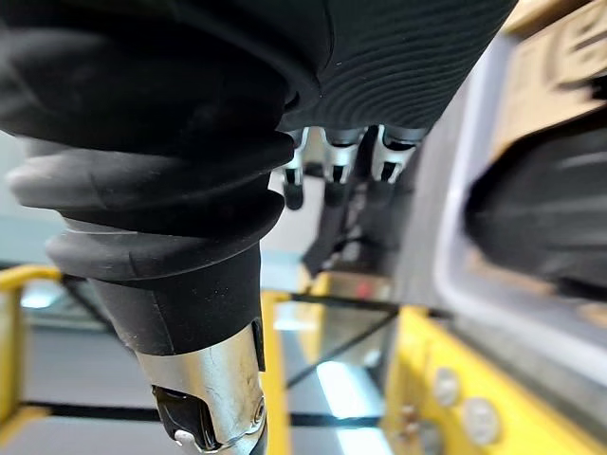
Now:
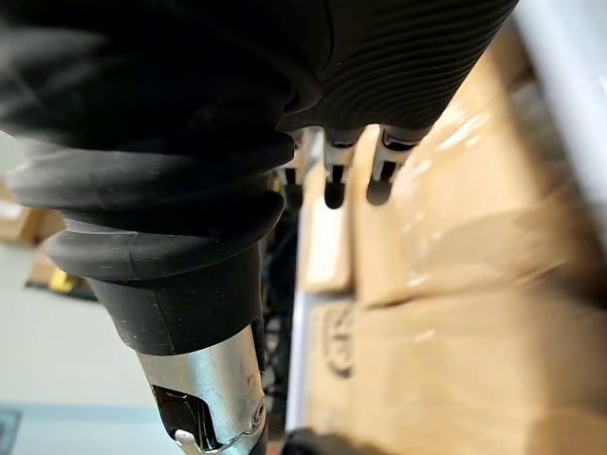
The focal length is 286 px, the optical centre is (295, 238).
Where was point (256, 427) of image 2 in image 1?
on the gripper
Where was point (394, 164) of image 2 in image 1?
on the gripper
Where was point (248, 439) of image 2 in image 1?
on the gripper
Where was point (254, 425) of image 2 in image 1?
on the gripper
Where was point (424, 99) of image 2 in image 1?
on the gripper
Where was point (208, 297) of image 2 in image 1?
on the gripper
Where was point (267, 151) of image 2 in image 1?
on the gripper
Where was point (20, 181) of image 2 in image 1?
on the gripper
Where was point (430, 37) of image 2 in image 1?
on the gripper
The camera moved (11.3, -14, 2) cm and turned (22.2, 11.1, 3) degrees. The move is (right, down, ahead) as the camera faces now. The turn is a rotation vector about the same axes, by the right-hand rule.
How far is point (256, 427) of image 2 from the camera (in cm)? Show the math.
Match in image 1: it moves with the camera, so can't triangulate
Depth: about 10.1 cm
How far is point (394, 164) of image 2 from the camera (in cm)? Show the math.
Match in image 1: it moves with the camera, so can't triangulate
Depth: about 13.4 cm
